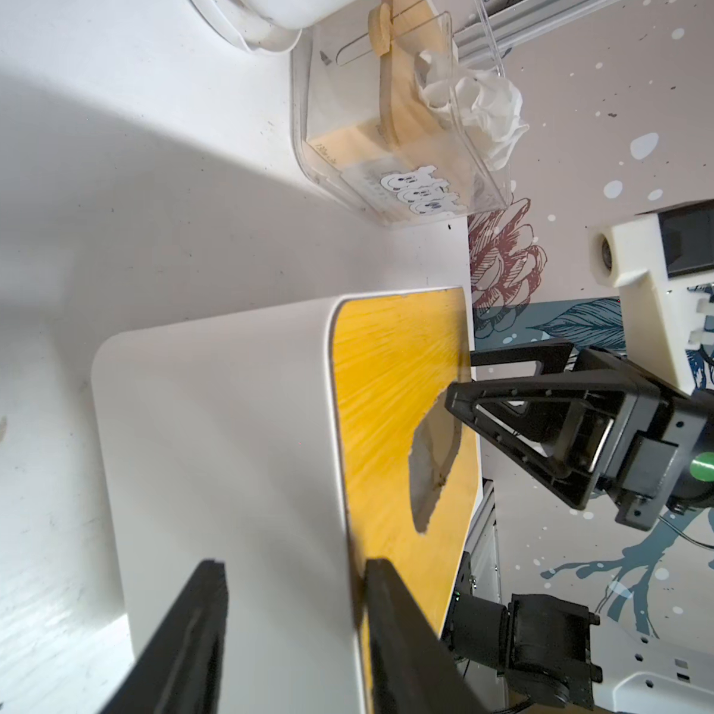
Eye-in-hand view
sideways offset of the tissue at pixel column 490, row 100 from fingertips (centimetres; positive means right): 11.1
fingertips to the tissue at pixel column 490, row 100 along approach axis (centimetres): 20.6
